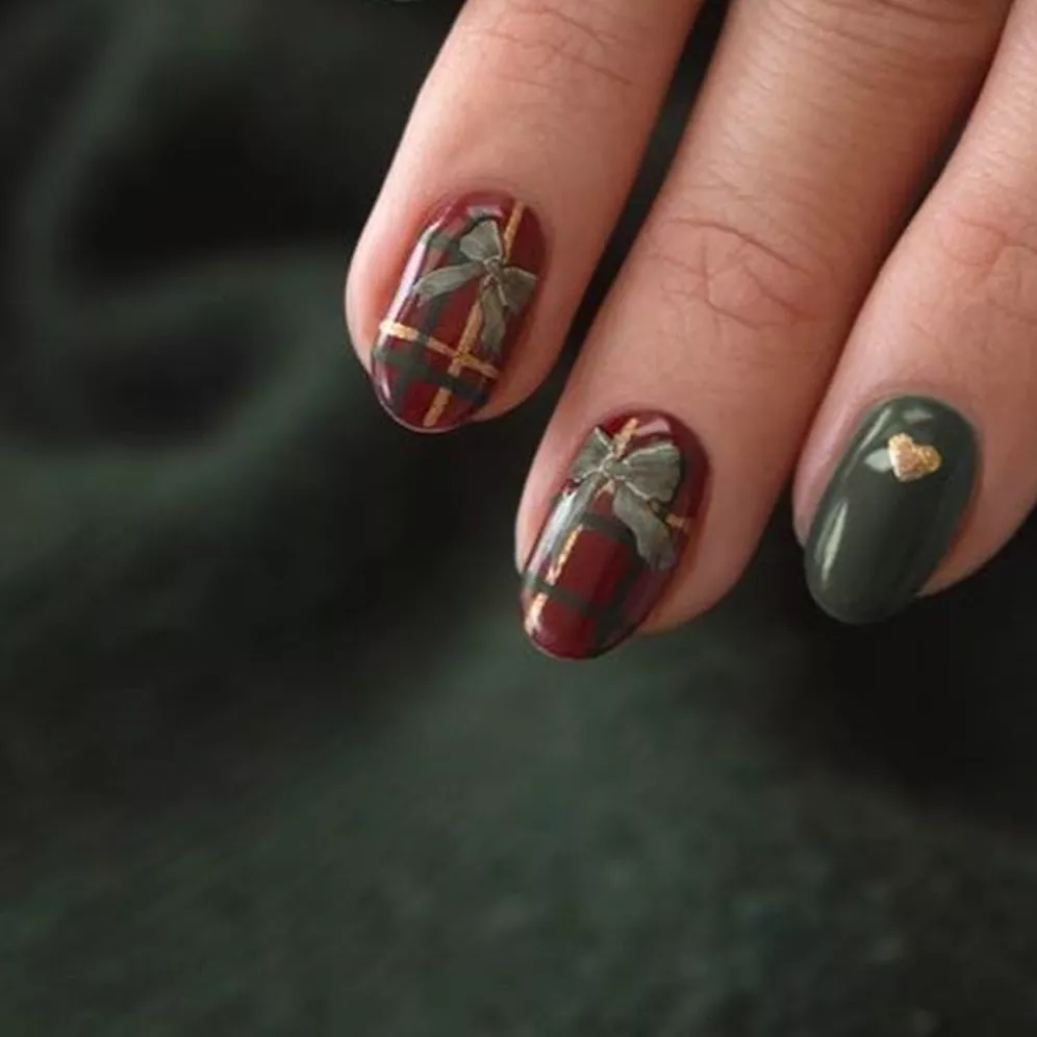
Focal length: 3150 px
Would the matte green nail at (x=890, y=509) be more than 0.28 m from the camera in this shot? Return JSON.
=> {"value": false}
How far from the camera would you say the manicured nail at (x=614, y=533) is? Use metres. Return JSON.
=> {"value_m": 0.175}
What distance separates the manicured nail at (x=614, y=533) from the matte green nail at (x=890, y=509)? Use metres. Return JSON.
=> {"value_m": 0.015}
Is it pixel (x=390, y=520) or pixel (x=662, y=347) that's farther from the camera? Return JSON.
=> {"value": "pixel (x=390, y=520)"}
How far is pixel (x=223, y=582) from me, looking through this camera? Use metres. Return JSON.
=> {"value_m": 0.210}
What distance separates pixel (x=436, y=563) from the camera? Use metres. Return JSON.
=> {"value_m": 0.216}
